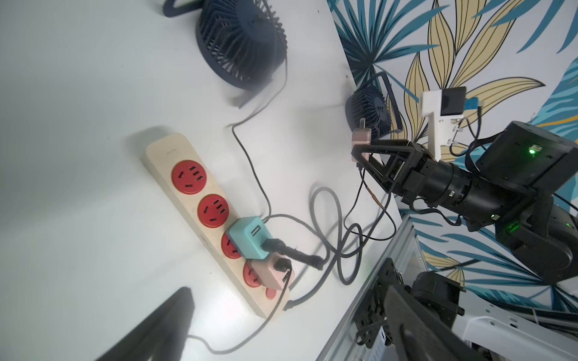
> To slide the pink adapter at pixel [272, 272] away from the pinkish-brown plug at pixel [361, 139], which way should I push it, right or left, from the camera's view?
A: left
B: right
A
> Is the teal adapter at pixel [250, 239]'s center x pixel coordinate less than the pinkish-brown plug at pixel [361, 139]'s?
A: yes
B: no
A
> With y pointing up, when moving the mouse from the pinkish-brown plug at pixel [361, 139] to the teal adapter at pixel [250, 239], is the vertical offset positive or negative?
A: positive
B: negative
B
